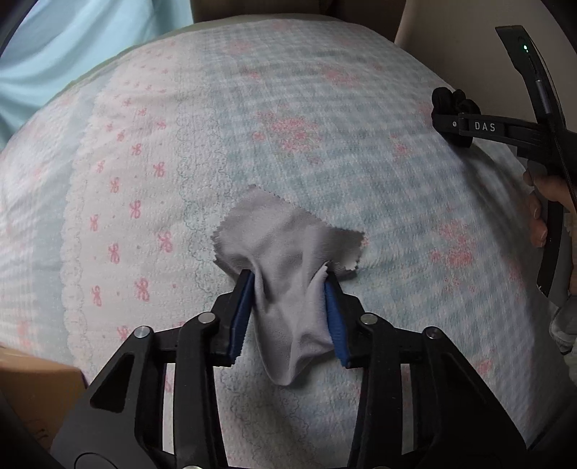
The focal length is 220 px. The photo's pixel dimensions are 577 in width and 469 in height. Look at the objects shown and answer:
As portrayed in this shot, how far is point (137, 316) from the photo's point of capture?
0.11 meters

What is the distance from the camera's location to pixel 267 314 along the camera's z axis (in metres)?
0.11

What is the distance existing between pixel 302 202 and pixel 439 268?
0.11 meters

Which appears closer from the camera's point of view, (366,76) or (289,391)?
(289,391)

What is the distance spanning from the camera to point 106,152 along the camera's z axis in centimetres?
16.0

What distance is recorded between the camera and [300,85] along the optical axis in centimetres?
19.9

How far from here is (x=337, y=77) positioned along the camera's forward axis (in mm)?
210

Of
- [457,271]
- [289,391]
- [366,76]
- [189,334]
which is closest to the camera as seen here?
[189,334]

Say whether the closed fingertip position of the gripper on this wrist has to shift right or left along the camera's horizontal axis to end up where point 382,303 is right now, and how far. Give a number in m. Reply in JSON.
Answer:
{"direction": "right", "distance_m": 0.056}

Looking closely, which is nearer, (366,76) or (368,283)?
(368,283)

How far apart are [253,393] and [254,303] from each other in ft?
0.18

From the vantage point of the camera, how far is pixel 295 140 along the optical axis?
6.51 inches

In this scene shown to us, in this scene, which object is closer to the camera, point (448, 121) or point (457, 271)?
point (457, 271)

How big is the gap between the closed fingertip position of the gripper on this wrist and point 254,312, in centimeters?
3.0

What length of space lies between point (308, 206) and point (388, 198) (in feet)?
0.19

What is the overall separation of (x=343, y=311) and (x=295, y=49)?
0.31 metres

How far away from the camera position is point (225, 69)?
0.692 feet

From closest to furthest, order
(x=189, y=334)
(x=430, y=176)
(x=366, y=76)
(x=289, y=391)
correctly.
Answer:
1. (x=189, y=334)
2. (x=289, y=391)
3. (x=430, y=176)
4. (x=366, y=76)

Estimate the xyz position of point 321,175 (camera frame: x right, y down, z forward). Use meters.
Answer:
(0.023, -0.032, 0.152)

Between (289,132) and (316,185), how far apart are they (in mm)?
54

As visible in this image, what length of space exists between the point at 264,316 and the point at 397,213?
110 mm

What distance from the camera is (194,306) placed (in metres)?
0.12

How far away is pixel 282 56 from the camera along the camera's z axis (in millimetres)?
228

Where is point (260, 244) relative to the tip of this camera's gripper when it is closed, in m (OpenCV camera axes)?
(-0.017, -0.021, 0.000)

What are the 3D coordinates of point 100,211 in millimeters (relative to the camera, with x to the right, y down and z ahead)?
(-158, -8, 136)

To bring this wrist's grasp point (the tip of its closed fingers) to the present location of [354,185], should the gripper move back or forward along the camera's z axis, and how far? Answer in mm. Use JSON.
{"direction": "forward", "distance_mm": 19}

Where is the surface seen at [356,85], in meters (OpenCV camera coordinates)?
(0.075, -0.151, 0.206)
